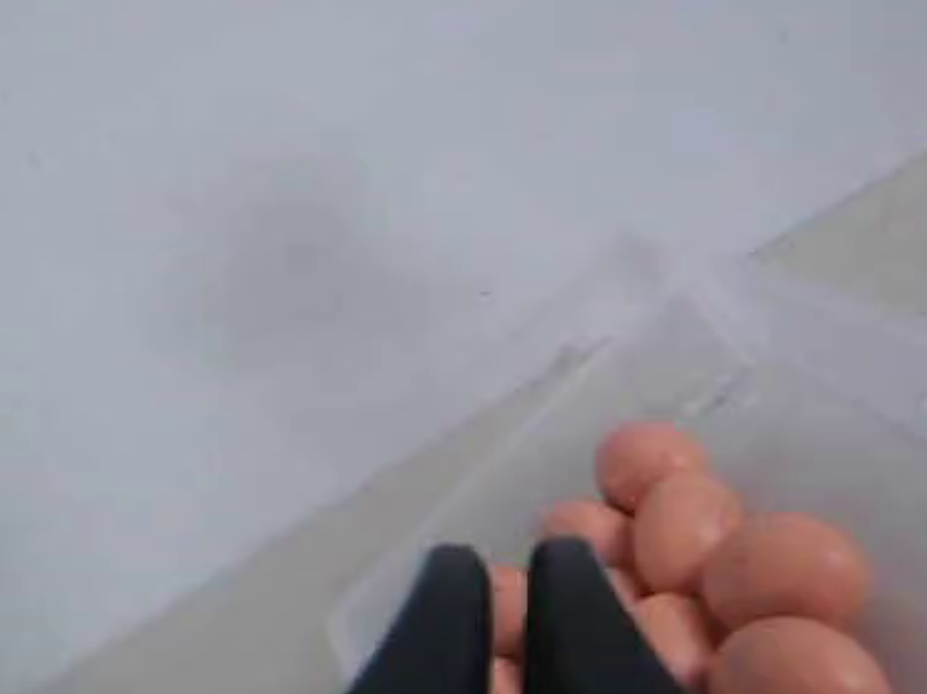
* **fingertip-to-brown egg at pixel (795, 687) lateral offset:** 8.5 centimetres right
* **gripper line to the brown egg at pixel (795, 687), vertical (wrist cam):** 15.8 centimetres down
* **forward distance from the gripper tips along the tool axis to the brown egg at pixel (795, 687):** 19.4 centimetres
